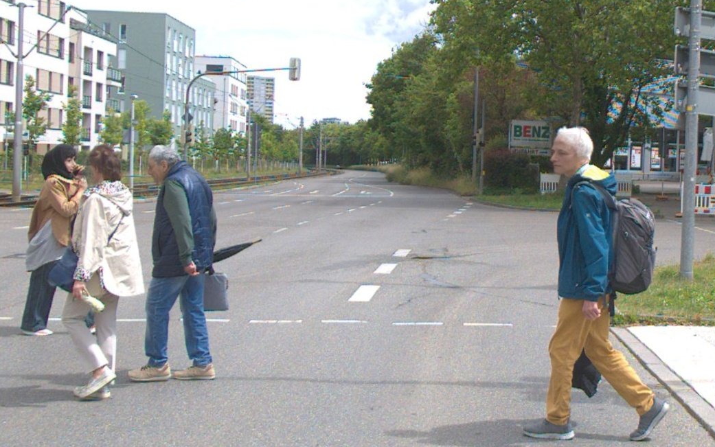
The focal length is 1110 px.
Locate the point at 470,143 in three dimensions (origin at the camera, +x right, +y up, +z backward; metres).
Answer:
(6.07, 4.11, -59.40)

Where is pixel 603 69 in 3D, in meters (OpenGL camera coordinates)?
(11.09, 6.64, -49.18)

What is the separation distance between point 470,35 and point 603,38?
218 inches

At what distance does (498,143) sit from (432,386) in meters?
47.8

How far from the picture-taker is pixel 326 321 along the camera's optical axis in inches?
436

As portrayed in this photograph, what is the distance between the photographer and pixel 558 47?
44.4 m

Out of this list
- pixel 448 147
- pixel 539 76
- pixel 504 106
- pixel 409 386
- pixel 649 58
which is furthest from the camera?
pixel 448 147

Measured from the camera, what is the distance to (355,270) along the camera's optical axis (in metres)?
15.9

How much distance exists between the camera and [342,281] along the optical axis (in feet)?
47.4

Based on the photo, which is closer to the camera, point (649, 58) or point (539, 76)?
point (649, 58)

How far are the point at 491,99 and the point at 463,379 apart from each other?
51249 millimetres

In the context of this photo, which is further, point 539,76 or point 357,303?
point 539,76

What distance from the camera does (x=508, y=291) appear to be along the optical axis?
13.7 meters

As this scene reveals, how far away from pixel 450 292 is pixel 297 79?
40.7m

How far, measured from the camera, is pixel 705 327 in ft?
34.4

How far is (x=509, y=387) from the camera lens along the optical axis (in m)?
7.84

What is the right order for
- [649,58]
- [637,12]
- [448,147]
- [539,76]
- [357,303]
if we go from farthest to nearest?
[448,147] → [539,76] → [649,58] → [637,12] → [357,303]

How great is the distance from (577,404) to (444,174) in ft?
227

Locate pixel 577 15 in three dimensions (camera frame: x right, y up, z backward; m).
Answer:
(9.25, 8.36, -45.73)

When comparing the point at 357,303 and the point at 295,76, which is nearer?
the point at 357,303

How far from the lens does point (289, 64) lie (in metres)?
53.2

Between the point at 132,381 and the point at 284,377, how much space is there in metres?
1.21

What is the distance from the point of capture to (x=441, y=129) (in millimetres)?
65067
